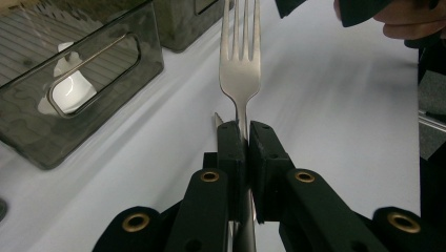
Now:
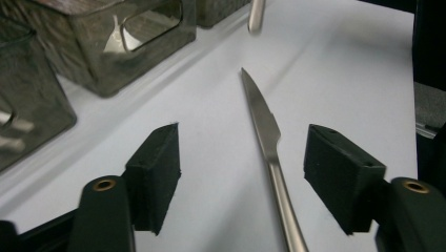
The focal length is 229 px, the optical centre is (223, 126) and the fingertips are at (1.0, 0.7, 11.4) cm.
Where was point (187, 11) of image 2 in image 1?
[149, 39]
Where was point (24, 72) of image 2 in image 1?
out of view
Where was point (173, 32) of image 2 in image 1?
[130, 72]
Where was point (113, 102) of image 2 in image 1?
[56, 175]
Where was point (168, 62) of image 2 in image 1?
[129, 107]
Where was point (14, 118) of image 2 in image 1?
out of view
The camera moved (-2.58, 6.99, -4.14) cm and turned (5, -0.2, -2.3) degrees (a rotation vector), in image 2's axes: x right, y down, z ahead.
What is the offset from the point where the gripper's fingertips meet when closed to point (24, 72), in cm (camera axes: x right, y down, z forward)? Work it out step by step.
Same point in image 1: out of view, so can't triangulate
Depth by eye: about 14.1 cm
Right of the camera = (x - centre x) * depth / focal length = (24 - 223) * 14.1 / 229 = -12.3 cm
Down from the camera = (y - centre y) * depth / focal length = (72 - 126) * 14.1 / 229 = -3.3 cm
From the fingertips = (right, down, depth) - fingertips = (-12.3, -3.3, 14.1) - (1.0, 0.7, 11.4) = (-13.3, -4.0, 2.7) cm
Between the fingers? no
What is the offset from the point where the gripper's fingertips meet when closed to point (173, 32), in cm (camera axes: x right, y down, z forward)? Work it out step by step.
Same point in image 1: (130, 72)
Lens distortion: small
Without the rotation = (130, 72) rotated by (-5, 0.2, 2.3) degrees = (134, 89)
Parallax in y = 89 - 32 = 57 px
Pixels from centre = 89 - 126 = -37 px
Depth = (focal length * move down - pixels from centre * move ahead) / parallax = (229 * 6.99 - (-37) * (-4.14)) / 57 = (1600.71 - 153.18) / 57 = 1447.53 / 57 = 25.4 cm
Right of the camera = (x - centre x) * depth / focal length = (173 - 223) * 25.4 / 229 = -5.5 cm
Down from the camera = (y - centre y) * depth / focal length = (32 - 126) * 25.4 / 229 = -10.4 cm
From the fingertips = (right, down, depth) - fingertips = (-5.5, -10.4, 25.4) - (1.0, 0.7, 11.4) = (-6.5, -11.1, 14.0) cm
Between the fingers? no
